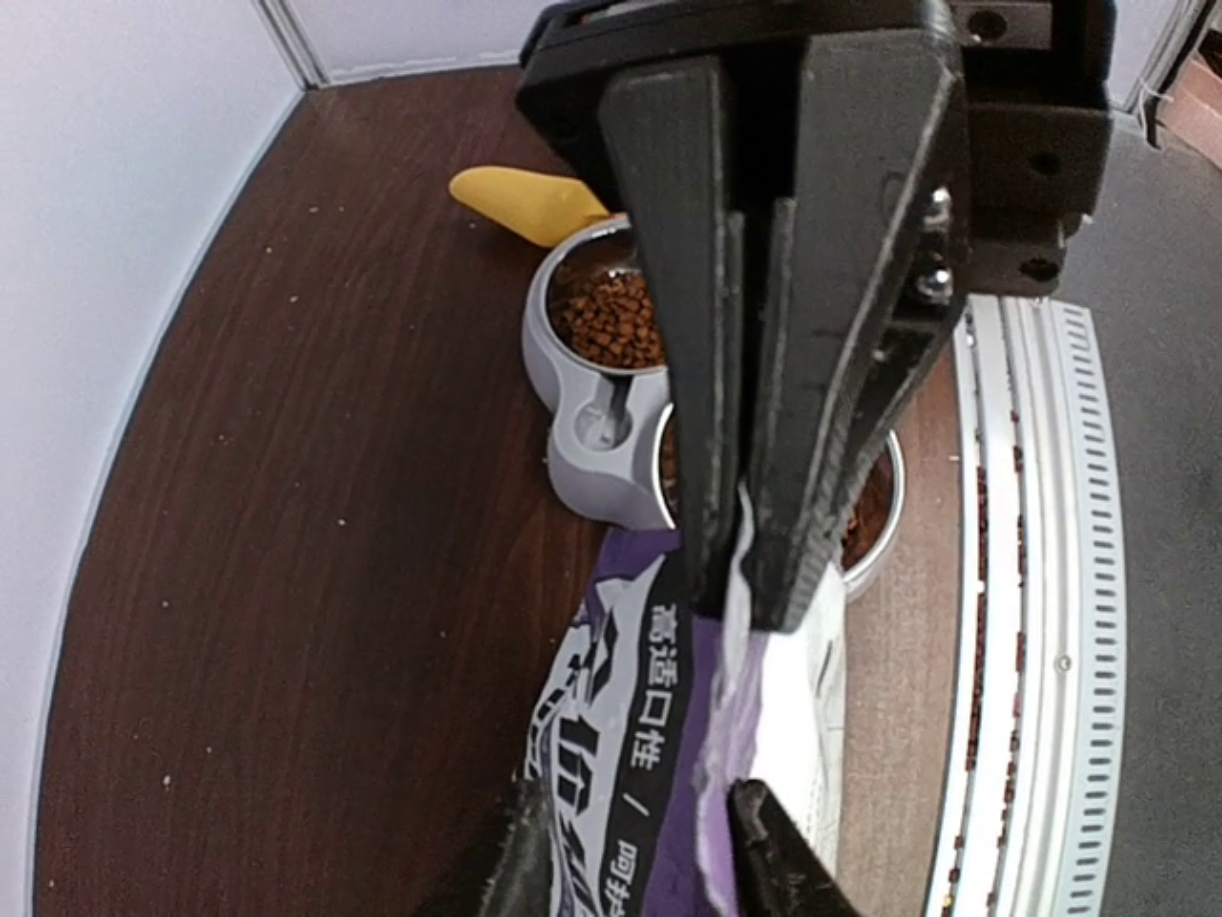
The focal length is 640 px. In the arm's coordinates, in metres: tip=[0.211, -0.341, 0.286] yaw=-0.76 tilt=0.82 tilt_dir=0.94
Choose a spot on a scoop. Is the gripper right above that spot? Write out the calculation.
Scoop: at (545, 209)
Where the gripper would land: (696, 751)
Error right in the image: about -0.095 m
Error up in the image: about 0.364 m
Image right, in the arm's axes = (cos(yaw), sin(yaw)) = (cos(-0.76), sin(-0.76)) = (0.725, -0.689)
Image up, in the arm's axes = (-sin(yaw), cos(yaw)) = (0.689, 0.725)
Move = error right * image right + error up * image up = -0.095 * (0.725, -0.689) + 0.364 * (0.689, 0.725) = (0.182, 0.329) m
Goal = tip + move = (0.211, -0.341) + (0.182, 0.329) = (0.393, -0.012) m
Distance to move = sqrt(0.182^2 + 0.329^2) = 0.376 m
Lined up (within 0.02 m)? 0.376 >= 0.02, so no
